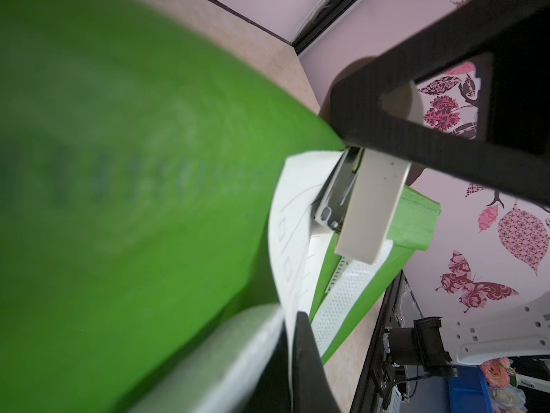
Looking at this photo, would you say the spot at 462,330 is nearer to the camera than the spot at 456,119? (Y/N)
Y
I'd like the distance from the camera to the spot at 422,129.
63 millimetres
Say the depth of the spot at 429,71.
60 millimetres
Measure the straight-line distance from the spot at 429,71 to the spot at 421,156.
22 millimetres
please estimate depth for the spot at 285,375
65 millimetres
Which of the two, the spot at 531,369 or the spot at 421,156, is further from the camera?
the spot at 531,369
